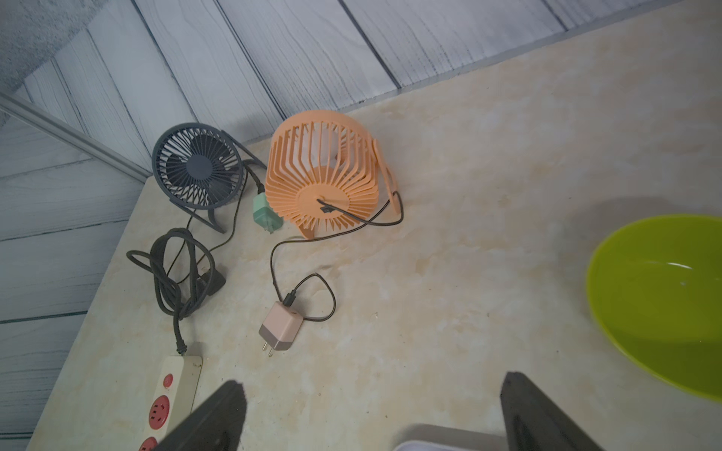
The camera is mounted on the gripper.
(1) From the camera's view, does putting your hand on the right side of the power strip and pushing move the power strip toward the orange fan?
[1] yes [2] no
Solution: [2] no
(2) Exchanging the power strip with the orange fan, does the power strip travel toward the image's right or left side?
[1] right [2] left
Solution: [1] right
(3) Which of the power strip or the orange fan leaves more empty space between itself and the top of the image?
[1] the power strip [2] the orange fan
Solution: [1] the power strip
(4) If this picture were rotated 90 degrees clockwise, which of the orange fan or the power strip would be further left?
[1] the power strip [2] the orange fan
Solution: [1] the power strip
